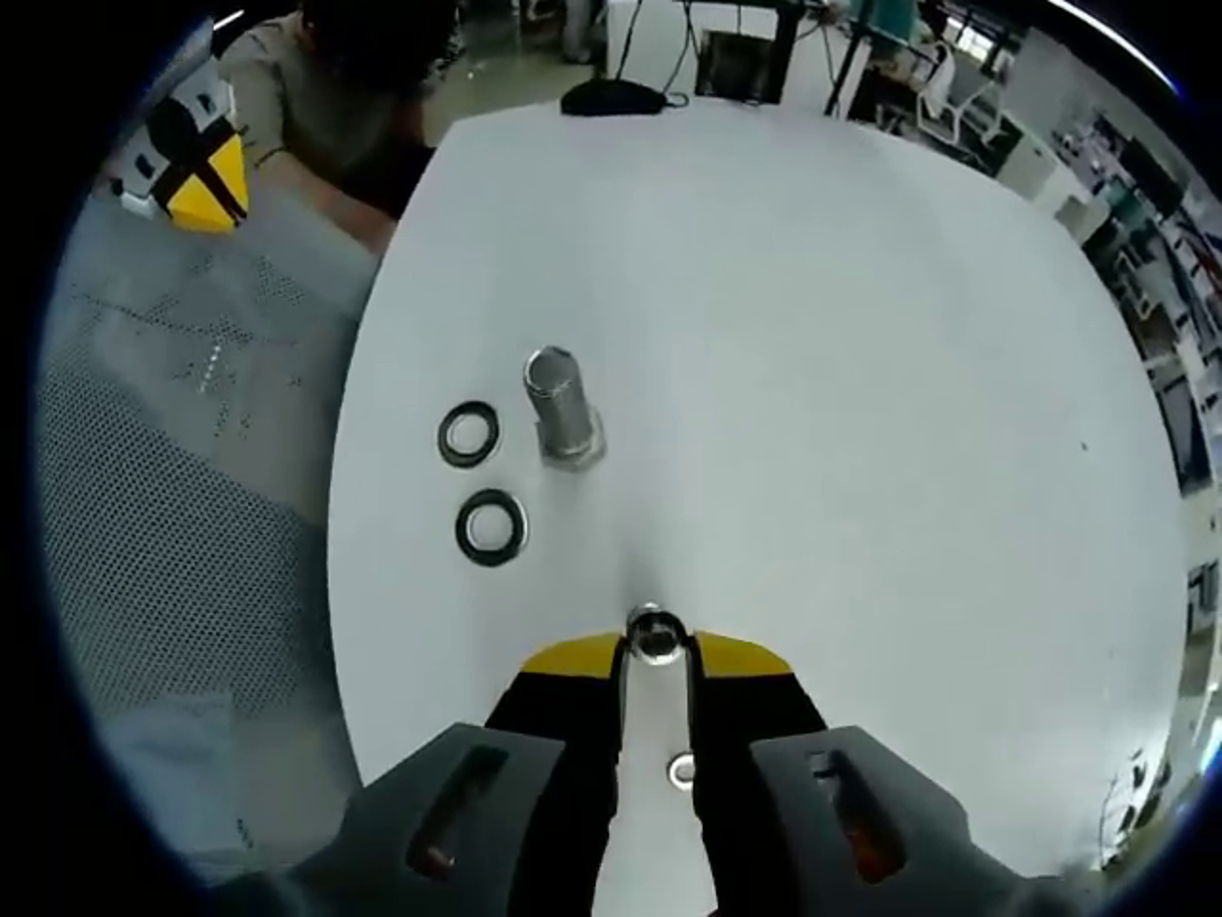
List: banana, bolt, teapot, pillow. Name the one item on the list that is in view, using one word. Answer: Bolt
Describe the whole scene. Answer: A gripper with yellow-tipped jaws holds a small shiny metal piece above a white table, where a bolt-like metal part and several rings are lying. To the left there is a person and a second gripper with yellow tips. The background looks like a cluttered indoor workspace.
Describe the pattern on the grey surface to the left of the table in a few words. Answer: A mesh of small dark dots
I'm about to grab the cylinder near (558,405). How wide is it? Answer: ~18 mm
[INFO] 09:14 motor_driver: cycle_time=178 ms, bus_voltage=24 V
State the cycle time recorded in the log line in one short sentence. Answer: The cycle time is 178 ms.
